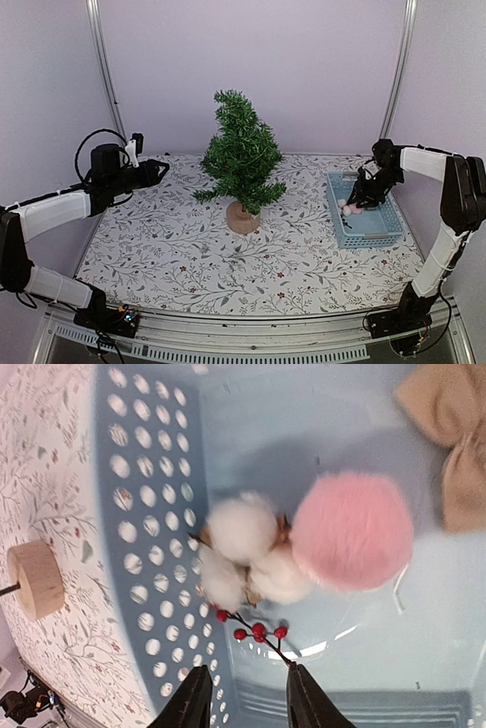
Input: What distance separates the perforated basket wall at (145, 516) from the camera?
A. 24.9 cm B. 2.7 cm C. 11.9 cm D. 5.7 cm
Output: C
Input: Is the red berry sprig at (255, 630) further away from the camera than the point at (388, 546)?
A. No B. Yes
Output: B
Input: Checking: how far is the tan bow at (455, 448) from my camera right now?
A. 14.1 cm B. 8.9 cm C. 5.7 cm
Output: B
